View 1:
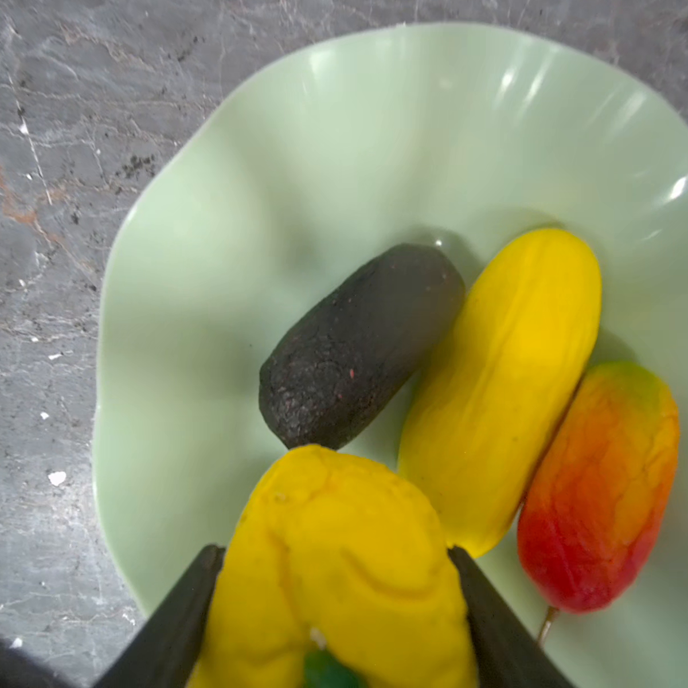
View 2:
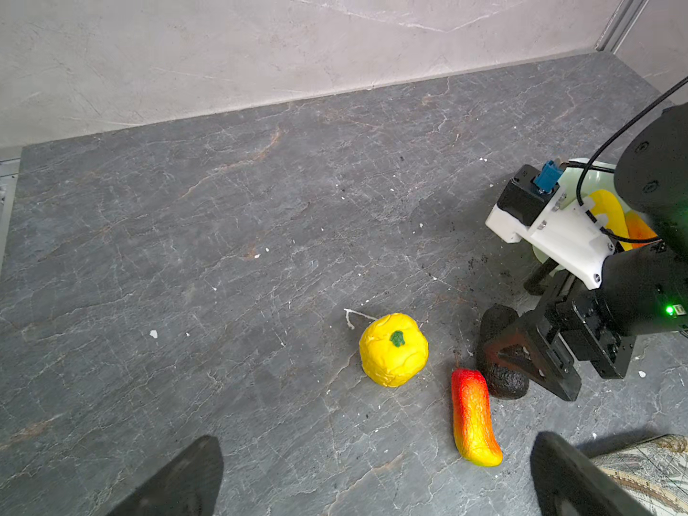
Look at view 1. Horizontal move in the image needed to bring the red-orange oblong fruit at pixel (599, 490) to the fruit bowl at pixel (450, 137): left.
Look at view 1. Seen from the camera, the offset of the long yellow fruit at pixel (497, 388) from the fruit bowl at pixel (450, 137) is 1.2 centimeters to the right, 8.4 centimeters down and 1.0 centimeters back.
